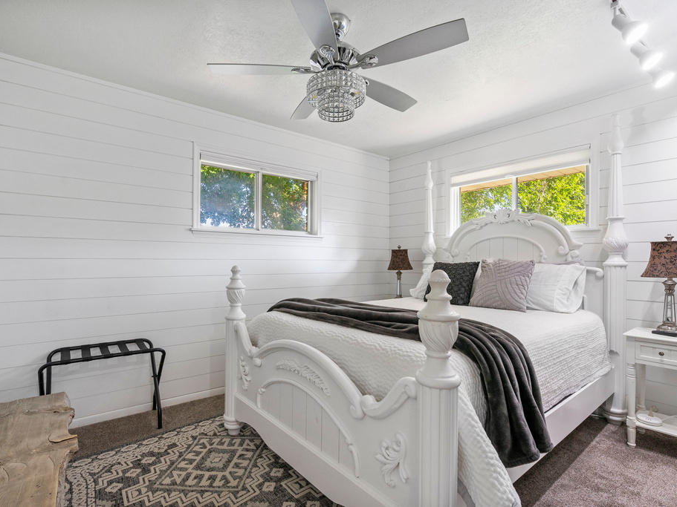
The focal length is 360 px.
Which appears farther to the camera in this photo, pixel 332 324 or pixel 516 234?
pixel 516 234

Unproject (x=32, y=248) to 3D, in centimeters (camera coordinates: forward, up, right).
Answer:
(232, 3, -200)

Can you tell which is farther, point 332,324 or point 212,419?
point 212,419

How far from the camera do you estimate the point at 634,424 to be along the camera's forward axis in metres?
2.28

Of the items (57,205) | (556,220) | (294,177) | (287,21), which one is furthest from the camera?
(294,177)

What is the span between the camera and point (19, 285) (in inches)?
89.8

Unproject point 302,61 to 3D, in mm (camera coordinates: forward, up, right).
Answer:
(2365, 1261, -236)

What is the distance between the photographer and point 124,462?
202 cm

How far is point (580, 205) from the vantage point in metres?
3.09

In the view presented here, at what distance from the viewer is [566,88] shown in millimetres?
2776

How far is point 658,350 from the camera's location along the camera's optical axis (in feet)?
7.30

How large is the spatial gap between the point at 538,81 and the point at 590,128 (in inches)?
27.4

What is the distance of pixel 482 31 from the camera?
6.84 feet

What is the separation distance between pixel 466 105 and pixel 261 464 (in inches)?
120

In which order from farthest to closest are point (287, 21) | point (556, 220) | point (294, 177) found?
point (294, 177), point (556, 220), point (287, 21)

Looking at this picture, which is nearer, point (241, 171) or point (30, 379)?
point (30, 379)

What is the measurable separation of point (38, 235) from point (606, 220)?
4079 millimetres

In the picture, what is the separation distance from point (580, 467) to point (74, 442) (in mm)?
2484

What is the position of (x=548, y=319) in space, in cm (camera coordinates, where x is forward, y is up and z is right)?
(229, -41, 132)

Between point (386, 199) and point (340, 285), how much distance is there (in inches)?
51.0

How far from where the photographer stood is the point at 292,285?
11.9 feet

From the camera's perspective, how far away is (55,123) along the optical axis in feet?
7.93

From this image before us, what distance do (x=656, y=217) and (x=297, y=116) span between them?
2605mm
